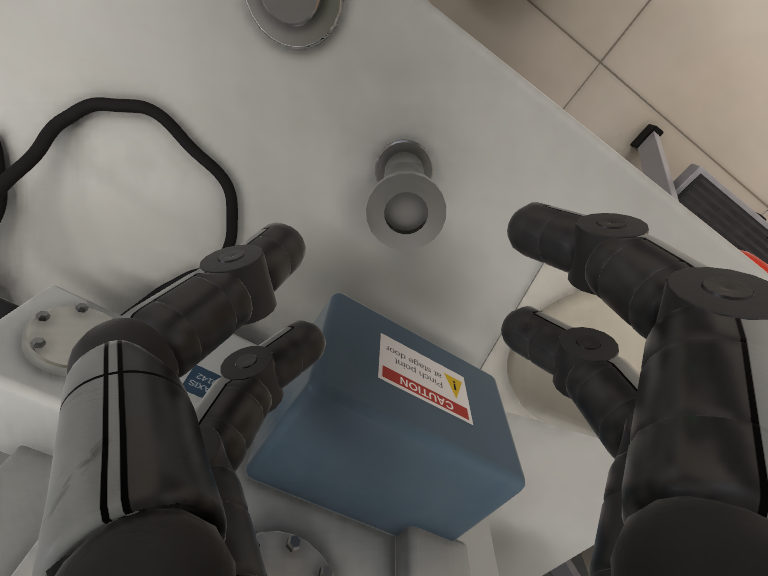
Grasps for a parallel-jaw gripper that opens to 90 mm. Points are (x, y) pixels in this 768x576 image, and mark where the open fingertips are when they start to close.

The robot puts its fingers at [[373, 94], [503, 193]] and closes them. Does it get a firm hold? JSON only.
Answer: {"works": false, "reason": "slips"}

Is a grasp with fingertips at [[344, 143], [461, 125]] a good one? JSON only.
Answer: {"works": false, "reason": "slips"}

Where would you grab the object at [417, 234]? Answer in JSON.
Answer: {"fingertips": [[351, 199], [460, 191]]}

